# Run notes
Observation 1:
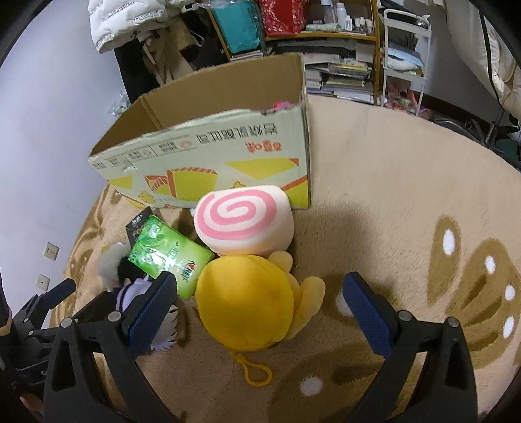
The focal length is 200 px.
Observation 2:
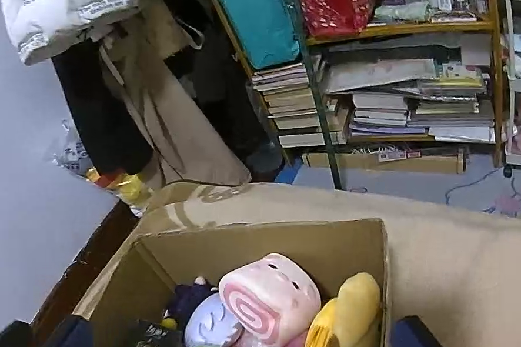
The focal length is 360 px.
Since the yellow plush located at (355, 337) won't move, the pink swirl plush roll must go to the right in the image to meet it.
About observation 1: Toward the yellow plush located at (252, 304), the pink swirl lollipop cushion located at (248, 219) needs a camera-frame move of 0.00 metres to the right, 0.05 metres down and 0.03 metres back.
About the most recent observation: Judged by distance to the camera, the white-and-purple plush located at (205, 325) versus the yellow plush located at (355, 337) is farther.
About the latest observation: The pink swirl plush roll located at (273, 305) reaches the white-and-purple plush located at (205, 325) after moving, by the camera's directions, 0.06 metres to the left, 0.03 metres down and 0.04 metres forward.
